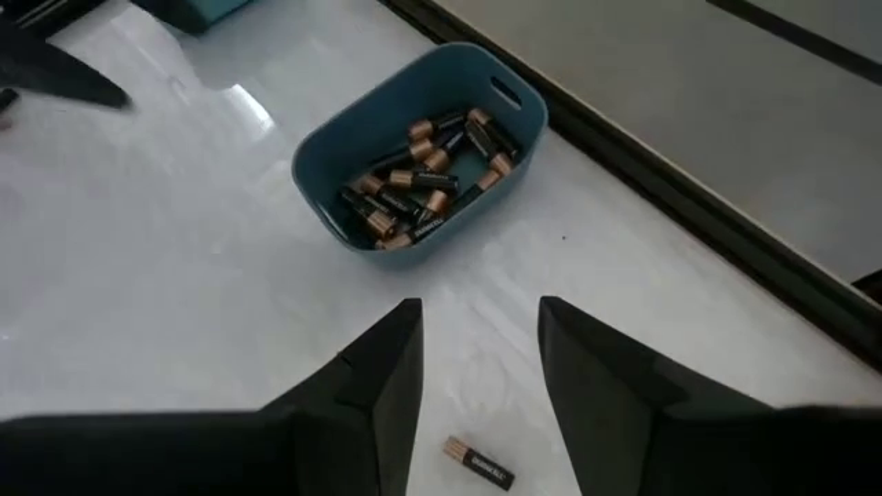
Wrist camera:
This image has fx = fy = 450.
alignment offset from the tool axis to the blue bin located at (421,153):
24 mm left and 5 mm up
